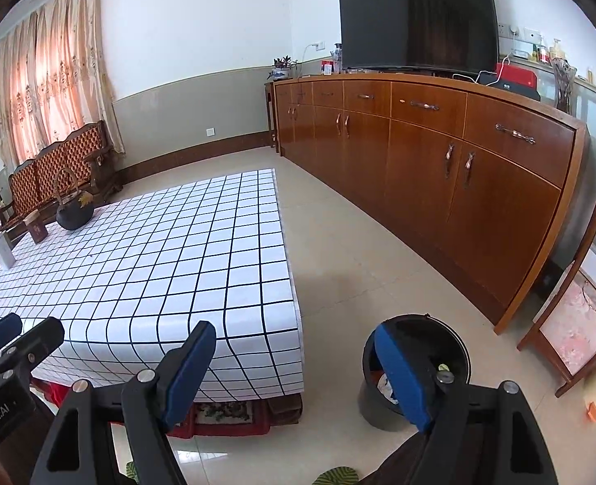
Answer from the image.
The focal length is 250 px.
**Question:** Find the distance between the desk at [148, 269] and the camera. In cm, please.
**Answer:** 36.4 centimetres

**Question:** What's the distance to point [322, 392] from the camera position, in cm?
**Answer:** 59.9 centimetres

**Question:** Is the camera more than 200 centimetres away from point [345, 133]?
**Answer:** nope

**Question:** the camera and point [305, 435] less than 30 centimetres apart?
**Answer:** nope

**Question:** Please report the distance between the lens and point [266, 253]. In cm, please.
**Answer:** 37.5 centimetres

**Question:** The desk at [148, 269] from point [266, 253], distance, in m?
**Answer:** 0.203 metres

